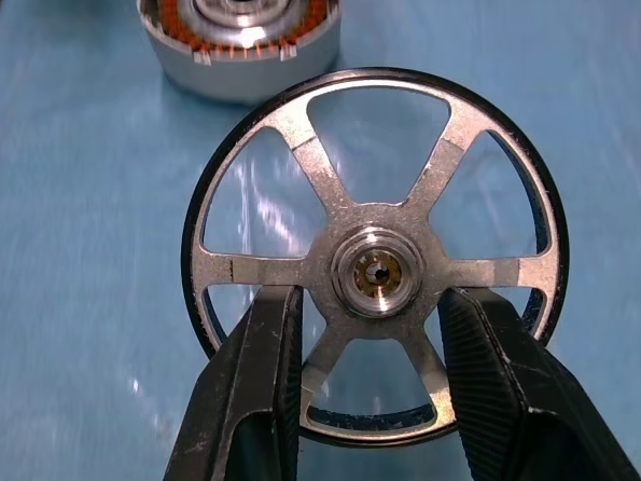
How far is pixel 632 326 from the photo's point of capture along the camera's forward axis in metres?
0.164

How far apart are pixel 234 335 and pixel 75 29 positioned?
0.235 meters

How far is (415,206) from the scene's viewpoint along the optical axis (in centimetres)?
8.9

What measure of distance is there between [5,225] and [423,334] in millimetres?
179

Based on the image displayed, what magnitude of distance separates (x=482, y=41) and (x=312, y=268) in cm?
20.0

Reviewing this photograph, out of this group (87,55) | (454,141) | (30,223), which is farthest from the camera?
(87,55)

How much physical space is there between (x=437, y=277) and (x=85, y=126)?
187 millimetres

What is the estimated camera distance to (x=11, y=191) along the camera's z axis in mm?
184

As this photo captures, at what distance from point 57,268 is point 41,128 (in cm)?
7.5

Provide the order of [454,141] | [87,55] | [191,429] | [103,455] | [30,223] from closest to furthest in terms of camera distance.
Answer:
1. [191,429]
2. [454,141]
3. [103,455]
4. [30,223]
5. [87,55]

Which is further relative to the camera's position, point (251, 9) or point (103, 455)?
point (251, 9)

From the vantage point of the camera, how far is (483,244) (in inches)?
6.87

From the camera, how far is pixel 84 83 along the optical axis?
21.4 cm

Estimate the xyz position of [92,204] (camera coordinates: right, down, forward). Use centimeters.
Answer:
(-9.9, -1.5, 18.3)

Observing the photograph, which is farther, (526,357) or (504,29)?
(504,29)

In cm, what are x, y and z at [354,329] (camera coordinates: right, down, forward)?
(0.7, 1.9, 9.2)

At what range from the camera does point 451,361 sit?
84 millimetres

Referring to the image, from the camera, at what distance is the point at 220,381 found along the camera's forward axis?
65 mm

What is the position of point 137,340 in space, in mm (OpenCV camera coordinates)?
(-68, 37, 158)

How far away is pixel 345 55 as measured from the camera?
222mm

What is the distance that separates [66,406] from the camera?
0.486 feet

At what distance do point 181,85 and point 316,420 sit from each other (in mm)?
164

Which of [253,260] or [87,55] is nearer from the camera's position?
[253,260]
